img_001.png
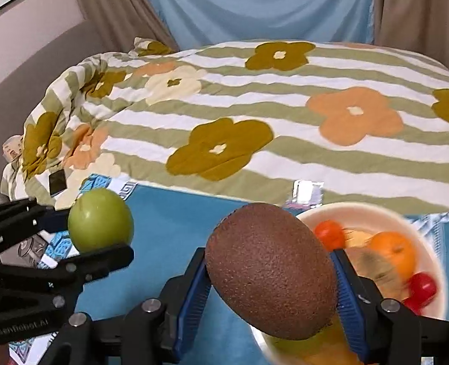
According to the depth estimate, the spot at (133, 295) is 30 cm from the camera.
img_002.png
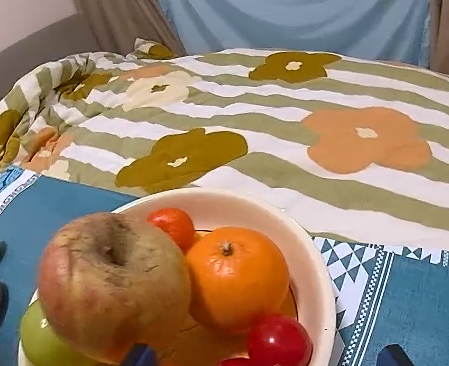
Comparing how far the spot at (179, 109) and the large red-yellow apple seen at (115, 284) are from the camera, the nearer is the large red-yellow apple seen at (115, 284).
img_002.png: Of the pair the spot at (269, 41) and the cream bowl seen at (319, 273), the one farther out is the spot at (269, 41).
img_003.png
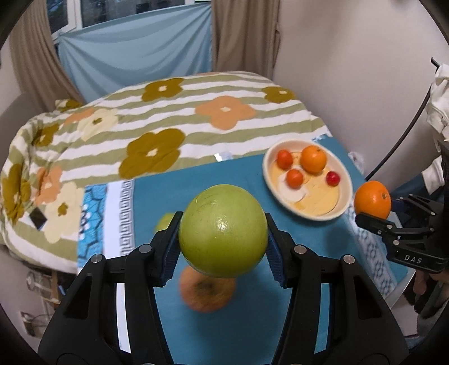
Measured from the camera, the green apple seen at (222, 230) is 8 cm away.
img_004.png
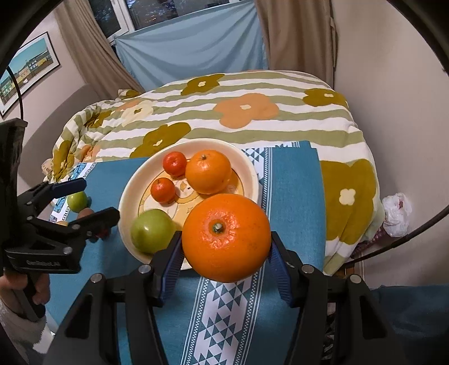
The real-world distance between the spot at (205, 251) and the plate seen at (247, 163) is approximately 15 cm.
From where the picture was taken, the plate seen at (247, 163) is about 22 cm away.
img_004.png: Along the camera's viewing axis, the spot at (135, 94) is 129 cm out.
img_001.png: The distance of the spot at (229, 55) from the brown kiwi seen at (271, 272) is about 115 cm.
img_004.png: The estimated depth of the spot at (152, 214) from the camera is 18 cm.
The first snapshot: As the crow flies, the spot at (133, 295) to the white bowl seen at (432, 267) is 35 cm.
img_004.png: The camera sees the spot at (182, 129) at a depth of 68 cm.
